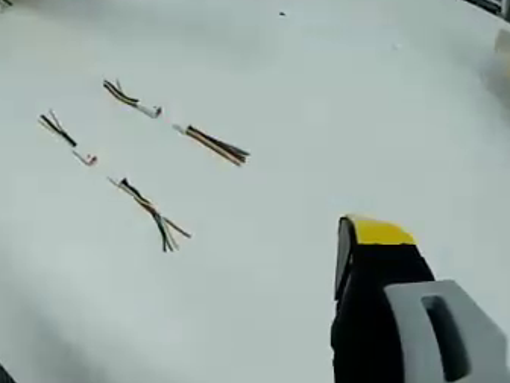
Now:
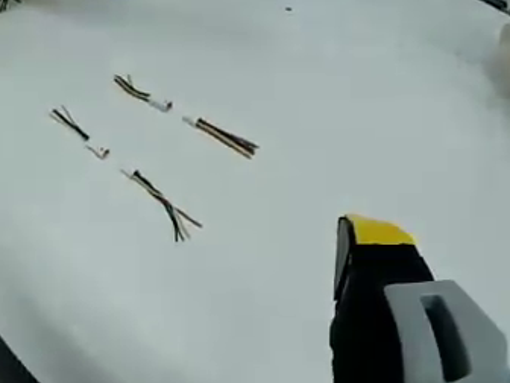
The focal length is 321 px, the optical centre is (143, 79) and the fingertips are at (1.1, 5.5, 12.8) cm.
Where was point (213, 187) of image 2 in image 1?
[202, 196]
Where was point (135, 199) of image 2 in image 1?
[123, 208]
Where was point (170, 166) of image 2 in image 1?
[159, 174]
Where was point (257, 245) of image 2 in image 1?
[247, 255]
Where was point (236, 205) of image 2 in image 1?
[225, 214]
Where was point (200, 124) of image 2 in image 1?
[190, 131]
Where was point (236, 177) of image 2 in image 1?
[226, 184]
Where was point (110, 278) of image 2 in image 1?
[97, 288]
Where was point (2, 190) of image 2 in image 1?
out of view
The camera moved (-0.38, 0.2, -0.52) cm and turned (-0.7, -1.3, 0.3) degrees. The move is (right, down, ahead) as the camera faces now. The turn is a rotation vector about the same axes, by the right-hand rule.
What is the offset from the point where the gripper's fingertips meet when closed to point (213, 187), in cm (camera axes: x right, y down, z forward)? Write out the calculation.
Same point in image 1: (202, 196)
Lens distortion: small
Without the rotation = (202, 196) rotated by (0.7, 1.3, -0.3) degrees = (210, 192)
Disparity in y = 192 - 187 = 5 px, too small to triangulate
Estimated depth ≈ 25.9 cm
Right of the camera ≈ 6.0 cm
Down from the camera ≈ 9.3 cm
Offset = (right, down, depth) - fingertips = (6.0, 9.3, 25.9) - (1.1, 5.5, 12.8) = (4.9, 3.8, 13.1) cm
Is that point where the fingertips would close? no
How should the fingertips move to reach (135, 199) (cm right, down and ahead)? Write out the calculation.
Same point in image 1: (123, 208)
Lens distortion: small
Without the rotation = (123, 208) rotated by (0.7, 1.3, -0.3) degrees = (131, 203)
Disparity in x = 131 - 135 = -4 px, too small to triangulate
Estimated depth ≈ 25.9 cm
Right of the camera ≈ -0.6 cm
Down from the camera ≈ 10.2 cm
Offset = (right, down, depth) - fingertips = (-0.6, 10.2, 25.9) - (1.1, 5.5, 12.8) = (-1.7, 4.7, 13.1) cm
Is that point where the fingertips would close? no
